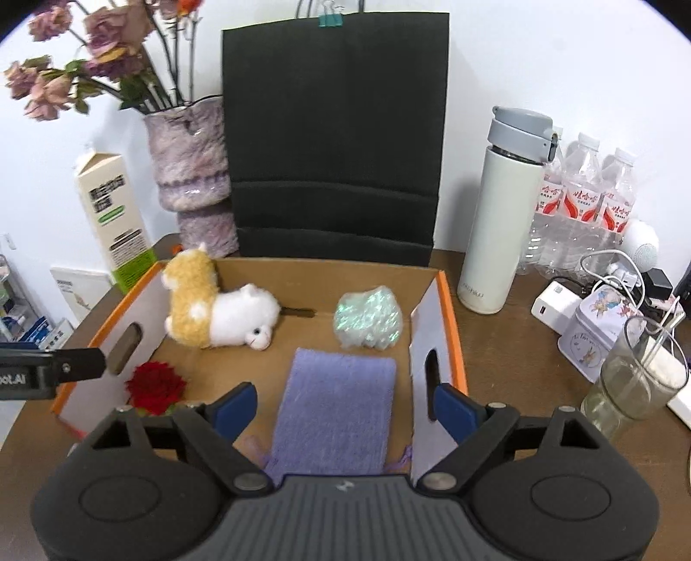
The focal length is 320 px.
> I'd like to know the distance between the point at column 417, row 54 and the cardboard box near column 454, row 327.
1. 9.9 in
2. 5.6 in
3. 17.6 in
1. 9.9 in
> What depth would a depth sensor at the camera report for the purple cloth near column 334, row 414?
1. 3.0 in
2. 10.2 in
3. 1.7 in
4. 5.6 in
2. 10.2 in
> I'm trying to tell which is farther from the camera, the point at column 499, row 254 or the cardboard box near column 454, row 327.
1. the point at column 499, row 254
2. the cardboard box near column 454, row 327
1. the point at column 499, row 254
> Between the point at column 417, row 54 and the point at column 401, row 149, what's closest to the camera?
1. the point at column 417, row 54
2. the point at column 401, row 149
1. the point at column 417, row 54
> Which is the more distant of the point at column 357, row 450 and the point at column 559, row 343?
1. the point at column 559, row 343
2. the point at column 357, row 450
1. the point at column 559, row 343
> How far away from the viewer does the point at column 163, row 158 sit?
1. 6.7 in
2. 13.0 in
2. 13.0 in
